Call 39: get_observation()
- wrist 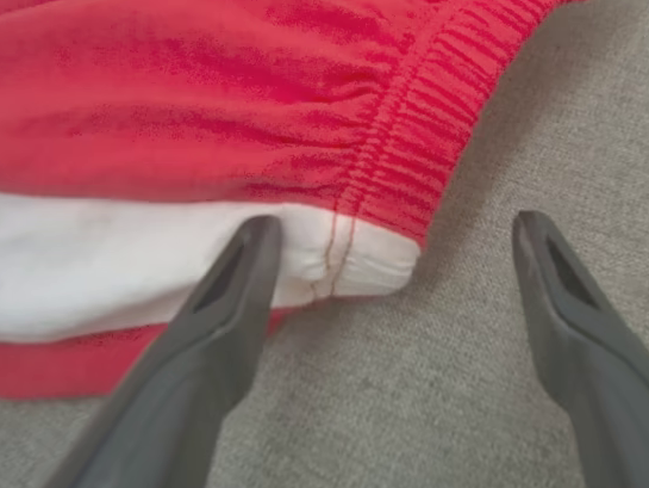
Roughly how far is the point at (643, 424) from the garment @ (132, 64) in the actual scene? 12 centimetres
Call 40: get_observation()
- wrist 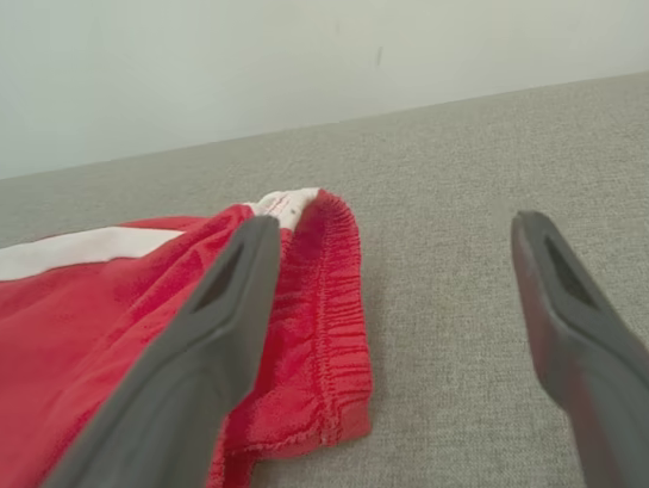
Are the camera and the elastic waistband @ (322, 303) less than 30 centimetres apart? yes
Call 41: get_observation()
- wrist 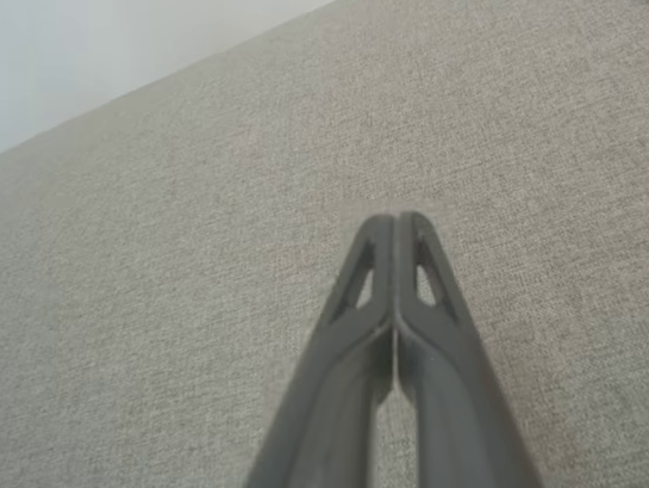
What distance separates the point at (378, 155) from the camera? 24 centimetres
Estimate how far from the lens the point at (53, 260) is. 30 centimetres
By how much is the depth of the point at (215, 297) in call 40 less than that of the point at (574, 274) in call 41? 7 centimetres
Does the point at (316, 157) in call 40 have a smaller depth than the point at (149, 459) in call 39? no
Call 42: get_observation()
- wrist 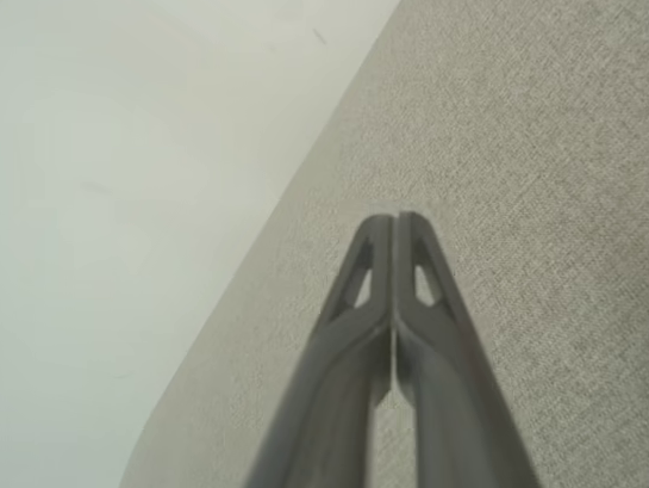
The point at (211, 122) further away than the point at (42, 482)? no
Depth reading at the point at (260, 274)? 47 centimetres
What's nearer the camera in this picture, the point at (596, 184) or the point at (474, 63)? the point at (596, 184)
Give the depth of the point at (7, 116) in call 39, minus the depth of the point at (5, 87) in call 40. -57 centimetres
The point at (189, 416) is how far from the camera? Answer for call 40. 8 centimetres
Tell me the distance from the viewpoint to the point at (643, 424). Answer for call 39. 6 centimetres
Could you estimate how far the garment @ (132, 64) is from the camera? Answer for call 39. 13 centimetres
